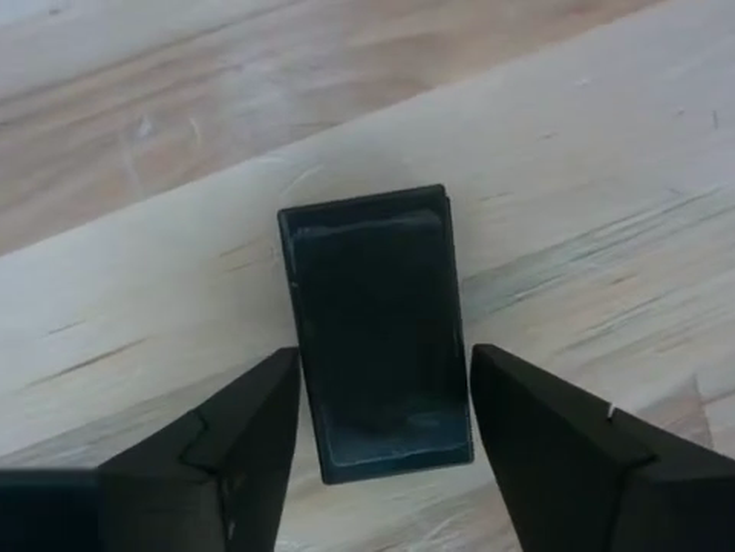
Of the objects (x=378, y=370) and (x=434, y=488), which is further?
(x=434, y=488)

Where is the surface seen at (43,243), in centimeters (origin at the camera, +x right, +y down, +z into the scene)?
(-7.5, -0.8, 11.1)

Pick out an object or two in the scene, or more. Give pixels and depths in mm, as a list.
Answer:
- flat black rectangle (375, 331): 101 mm

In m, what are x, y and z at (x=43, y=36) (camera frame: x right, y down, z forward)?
(-0.070, -0.052, 0.104)

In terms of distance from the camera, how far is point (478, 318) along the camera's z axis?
125mm

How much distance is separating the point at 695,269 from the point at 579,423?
3.26 inches

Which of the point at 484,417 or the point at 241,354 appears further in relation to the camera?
the point at 241,354

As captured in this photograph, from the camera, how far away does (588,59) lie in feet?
0.385

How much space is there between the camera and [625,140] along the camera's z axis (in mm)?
121

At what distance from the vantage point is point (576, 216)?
123 mm

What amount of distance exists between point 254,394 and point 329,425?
0.100 ft

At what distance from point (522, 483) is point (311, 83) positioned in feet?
0.300

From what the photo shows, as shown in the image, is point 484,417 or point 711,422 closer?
point 484,417

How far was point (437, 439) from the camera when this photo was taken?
0.351 feet

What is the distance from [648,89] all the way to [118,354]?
14.1 centimetres

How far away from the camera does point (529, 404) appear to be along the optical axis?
8.0cm

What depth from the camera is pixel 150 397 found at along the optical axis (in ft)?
0.391

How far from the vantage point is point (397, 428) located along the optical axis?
106mm
